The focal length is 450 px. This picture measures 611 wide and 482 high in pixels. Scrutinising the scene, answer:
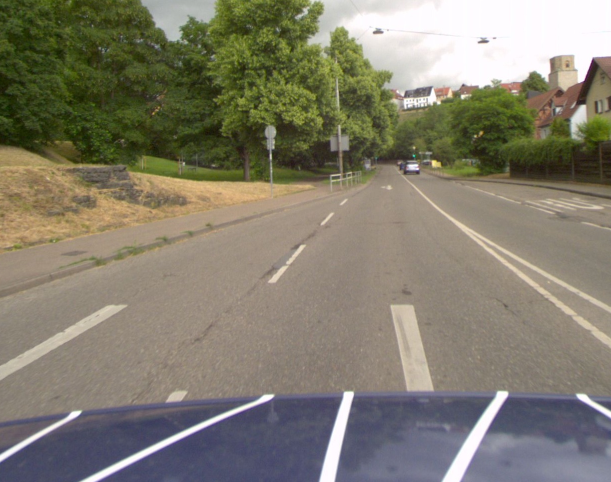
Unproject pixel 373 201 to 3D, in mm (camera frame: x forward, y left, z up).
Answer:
(20435, -3205, 1825)

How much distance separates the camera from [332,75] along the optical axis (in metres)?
26.2

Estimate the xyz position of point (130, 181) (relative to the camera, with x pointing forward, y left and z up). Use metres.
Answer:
(13.55, 4.93, 1.77)

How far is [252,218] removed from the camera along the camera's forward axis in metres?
14.1

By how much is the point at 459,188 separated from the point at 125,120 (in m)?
28.9

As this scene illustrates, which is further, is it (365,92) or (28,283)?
(365,92)

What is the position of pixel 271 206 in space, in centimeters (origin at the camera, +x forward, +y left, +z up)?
(1756, 120, 136)

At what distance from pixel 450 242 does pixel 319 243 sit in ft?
9.26

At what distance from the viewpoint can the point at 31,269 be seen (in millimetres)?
8085

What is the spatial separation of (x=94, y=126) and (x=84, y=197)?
96.7 feet

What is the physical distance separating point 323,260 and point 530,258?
3.66 metres

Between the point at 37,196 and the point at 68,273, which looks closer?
the point at 68,273

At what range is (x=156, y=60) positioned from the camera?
136ft

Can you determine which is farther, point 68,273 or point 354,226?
point 354,226

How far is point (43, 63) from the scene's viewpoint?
97.5ft

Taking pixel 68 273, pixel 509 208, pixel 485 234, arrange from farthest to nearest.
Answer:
pixel 509 208 > pixel 485 234 > pixel 68 273

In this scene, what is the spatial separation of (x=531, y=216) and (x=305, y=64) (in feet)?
55.0

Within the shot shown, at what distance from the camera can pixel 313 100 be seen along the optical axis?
2527 centimetres

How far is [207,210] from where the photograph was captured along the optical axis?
51.8 feet

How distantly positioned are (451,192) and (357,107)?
20280 mm

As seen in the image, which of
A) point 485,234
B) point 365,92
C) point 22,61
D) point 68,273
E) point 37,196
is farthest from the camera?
point 365,92

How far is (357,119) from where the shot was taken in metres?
42.3

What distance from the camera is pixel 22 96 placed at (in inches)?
1082
